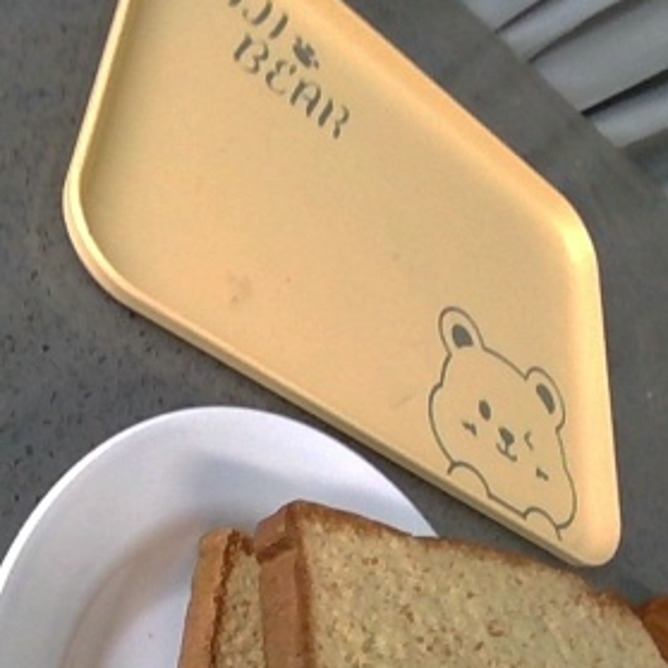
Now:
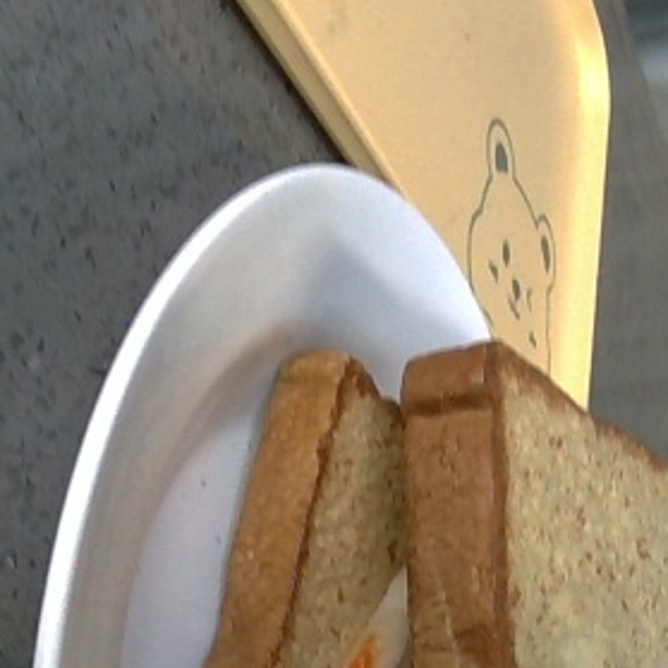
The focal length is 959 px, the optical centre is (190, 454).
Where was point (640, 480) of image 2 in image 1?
[491, 576]
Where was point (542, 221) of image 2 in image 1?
[534, 372]
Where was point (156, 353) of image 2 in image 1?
[33, 554]
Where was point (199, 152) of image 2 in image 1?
[123, 415]
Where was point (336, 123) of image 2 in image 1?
[240, 366]
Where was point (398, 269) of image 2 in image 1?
[275, 461]
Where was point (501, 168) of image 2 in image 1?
[463, 344]
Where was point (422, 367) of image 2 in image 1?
[260, 528]
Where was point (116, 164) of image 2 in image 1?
[52, 440]
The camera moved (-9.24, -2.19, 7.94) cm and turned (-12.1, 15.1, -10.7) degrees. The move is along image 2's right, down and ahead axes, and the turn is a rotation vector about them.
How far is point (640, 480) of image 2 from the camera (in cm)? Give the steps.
Same point in image 1: (491, 576)
Lens distortion: small
Without the rotation = (491, 576) rotated by (12.1, -15.1, 10.7) degrees = (220, 400)
Disparity in x = 220 - 640 = -420 px
Pixels from centre = 220 - 190 = 30 px
Depth = (focal length * move right - pixels from centre * move ahead) / disparity = (959 * (-9.24) - 30 * 7.94) / (-420) = (-8861.16 - 238.2) / (-420) = -9099.36 / (-420) = 21.7 cm
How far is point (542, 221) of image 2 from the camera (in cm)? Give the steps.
Same point in image 1: (534, 372)
Lens distortion: small
Without the rotation = (534, 372) rotated by (12.1, -15.1, 10.7) degrees = (303, 214)
Disparity in x = 303 - 542 = -239 px
Pixels from centre = 303 - 190 = 113 px
Depth = (focal length * move right - pixels from centre * move ahead) / disparity = (959 * (-9.24) - 113 * 7.94) / (-239) = (-8861.16 - 897.22) / (-239) = -9758.38 / (-239) = 40.8 cm
